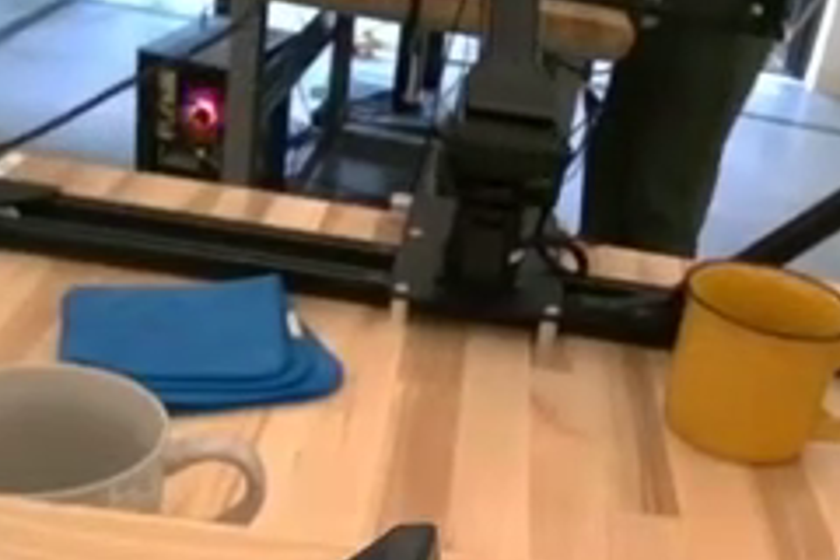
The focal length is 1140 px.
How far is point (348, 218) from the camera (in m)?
0.98
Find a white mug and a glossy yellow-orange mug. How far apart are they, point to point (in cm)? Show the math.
White mug: pixel (47, 432), depth ≈ 50.6 cm
Glossy yellow-orange mug: pixel (761, 355), depth ≈ 69.1 cm
Gap in the image plane ≈ 35.8 cm
Depth gap = 69.1 - 50.6 = 18.5 cm
Straight-line distance = sqrt(gap in the image plane^2 + depth gap^2) = sqrt(35.8^2 + 18.5^2) = 40.3 cm
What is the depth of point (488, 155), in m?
0.78
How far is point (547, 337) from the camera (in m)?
0.84
